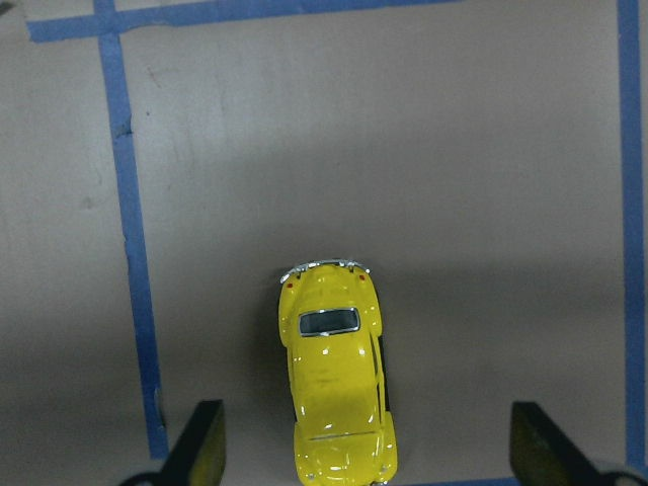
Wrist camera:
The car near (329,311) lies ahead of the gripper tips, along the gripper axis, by 4.0cm.
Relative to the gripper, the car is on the left.
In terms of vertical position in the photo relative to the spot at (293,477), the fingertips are further up.
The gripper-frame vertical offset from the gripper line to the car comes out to 2.5cm up.
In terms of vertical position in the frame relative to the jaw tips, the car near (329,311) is further up.
